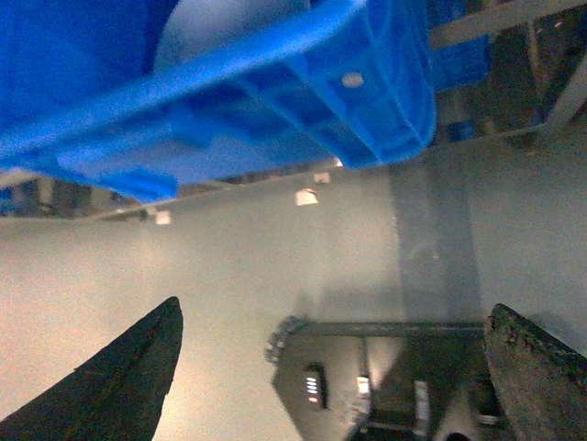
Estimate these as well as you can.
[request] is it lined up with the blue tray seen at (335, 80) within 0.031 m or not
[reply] No
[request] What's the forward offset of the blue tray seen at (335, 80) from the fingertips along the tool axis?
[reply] 11.7 cm
